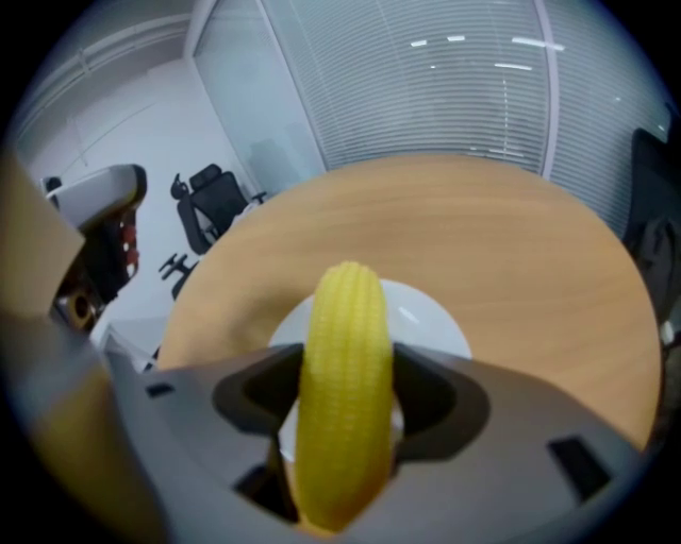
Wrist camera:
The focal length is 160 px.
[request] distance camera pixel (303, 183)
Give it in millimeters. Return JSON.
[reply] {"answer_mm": 640}
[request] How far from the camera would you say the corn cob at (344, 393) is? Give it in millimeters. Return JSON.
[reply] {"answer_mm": 72}
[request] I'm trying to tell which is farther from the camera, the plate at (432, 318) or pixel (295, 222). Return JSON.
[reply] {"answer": "pixel (295, 222)"}
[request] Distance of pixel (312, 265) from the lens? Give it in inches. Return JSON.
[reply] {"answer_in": 8.0}
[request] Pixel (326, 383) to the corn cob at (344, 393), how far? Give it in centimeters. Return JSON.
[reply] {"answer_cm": 1.1}
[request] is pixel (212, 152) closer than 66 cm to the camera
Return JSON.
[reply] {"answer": false}
